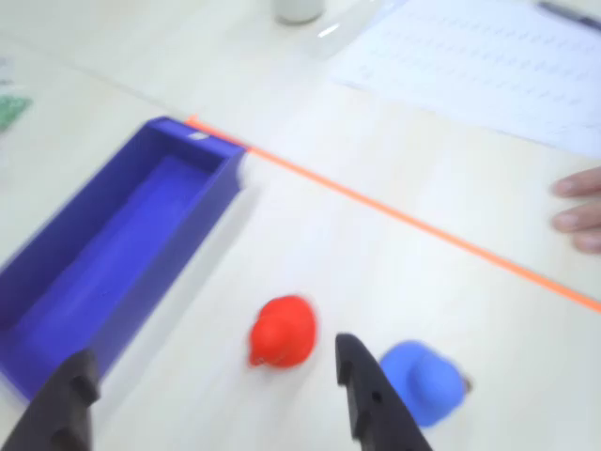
camera to pixel (598,289) distance pls Answer: The z-distance from the camera to pixel (598,289) is 23.4 centimeters.
Pixel (600,240) is how far from pixel (598,289)? Answer: Taking depth into account, pixel (598,289) and pixel (600,240) are 3.8 centimeters apart.
What's the camera's distance to pixel (600,240)? Answer: The depth of pixel (600,240) is 24.0 centimeters.
